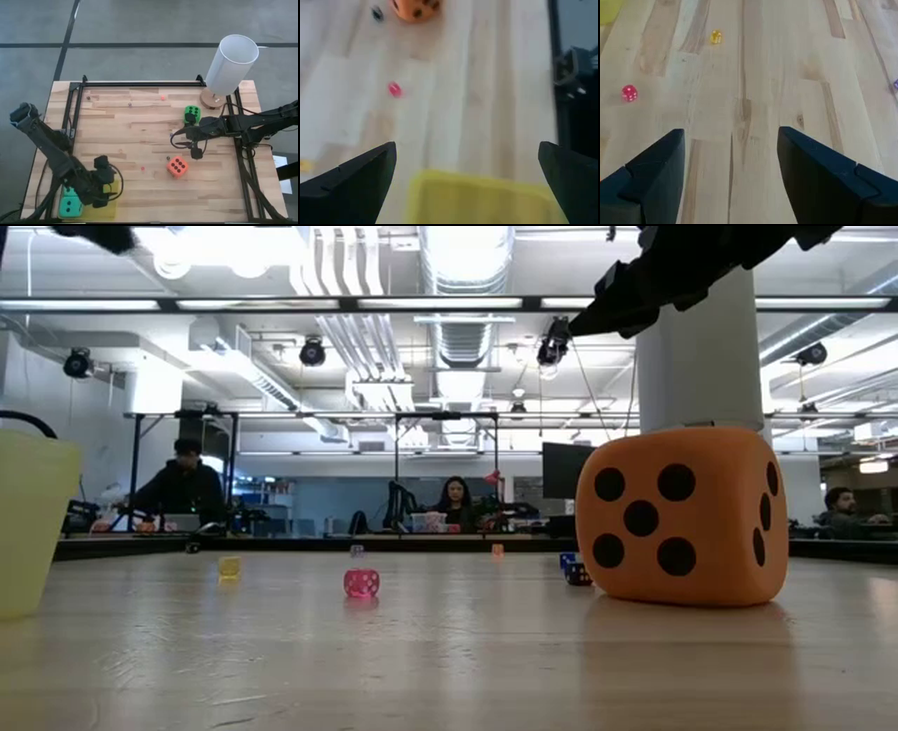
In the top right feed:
Are the gripper fingertips closer than 40 centimetres to the orange-red die at column 630, row 94?
Yep.
